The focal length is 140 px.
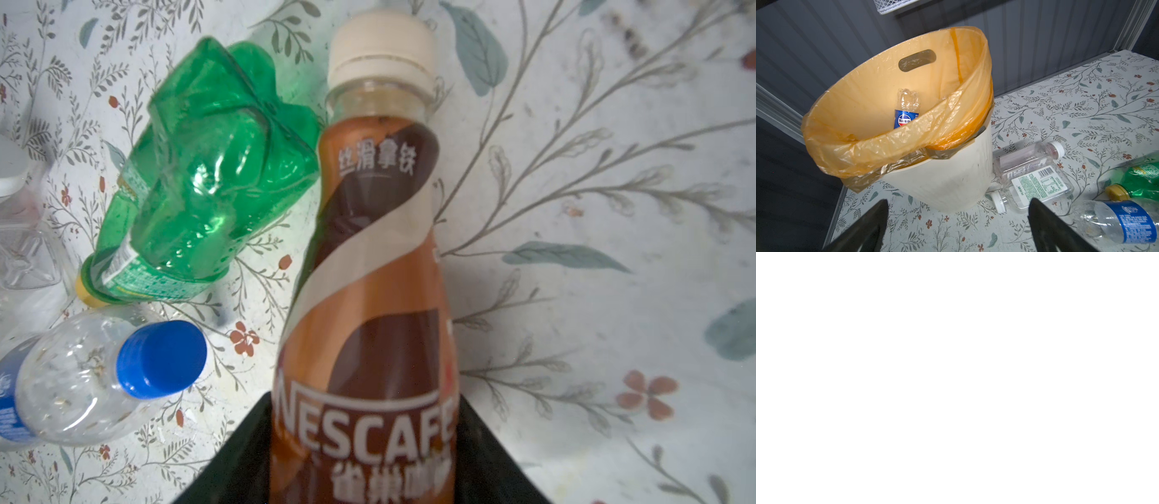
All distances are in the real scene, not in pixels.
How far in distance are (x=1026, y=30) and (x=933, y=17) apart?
0.980ft

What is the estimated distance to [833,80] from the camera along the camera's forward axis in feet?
1.364

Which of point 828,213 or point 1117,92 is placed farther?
point 828,213

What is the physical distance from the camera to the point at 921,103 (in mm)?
373

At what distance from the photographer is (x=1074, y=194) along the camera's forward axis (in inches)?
11.87

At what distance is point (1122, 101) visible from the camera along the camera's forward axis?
402mm

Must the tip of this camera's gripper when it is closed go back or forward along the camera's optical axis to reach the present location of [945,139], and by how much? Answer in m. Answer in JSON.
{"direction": "forward", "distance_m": 0.049}

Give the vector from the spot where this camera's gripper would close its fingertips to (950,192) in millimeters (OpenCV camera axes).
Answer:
(-12, 55, 143)

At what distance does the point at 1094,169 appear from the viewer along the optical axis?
320 mm

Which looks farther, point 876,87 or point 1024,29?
point 1024,29

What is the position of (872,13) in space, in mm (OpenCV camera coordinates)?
(-206, -256, 344)

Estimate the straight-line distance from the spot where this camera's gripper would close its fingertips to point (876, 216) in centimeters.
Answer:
4.9

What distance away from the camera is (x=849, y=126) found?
247mm

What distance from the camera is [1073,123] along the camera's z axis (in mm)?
403

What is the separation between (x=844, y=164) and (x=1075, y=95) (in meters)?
0.603

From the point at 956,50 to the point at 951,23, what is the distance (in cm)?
17.8

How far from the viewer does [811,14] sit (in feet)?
1.053

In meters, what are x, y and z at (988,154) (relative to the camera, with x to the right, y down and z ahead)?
(0.058, 0.051, 0.268)

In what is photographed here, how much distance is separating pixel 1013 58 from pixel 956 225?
51.9 centimetres

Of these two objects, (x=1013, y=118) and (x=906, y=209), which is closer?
(x=906, y=209)

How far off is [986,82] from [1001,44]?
38.3 cm

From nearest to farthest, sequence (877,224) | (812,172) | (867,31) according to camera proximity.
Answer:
(877,224), (867,31), (812,172)

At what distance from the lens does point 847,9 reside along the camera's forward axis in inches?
12.95

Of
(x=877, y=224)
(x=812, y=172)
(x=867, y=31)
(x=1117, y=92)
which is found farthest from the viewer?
(x=812, y=172)

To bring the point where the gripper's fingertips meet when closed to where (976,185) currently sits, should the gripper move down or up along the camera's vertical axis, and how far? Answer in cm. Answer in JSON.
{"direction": "down", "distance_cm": 6.0}

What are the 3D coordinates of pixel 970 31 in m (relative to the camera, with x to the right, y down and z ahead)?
(0.020, -0.141, 0.227)
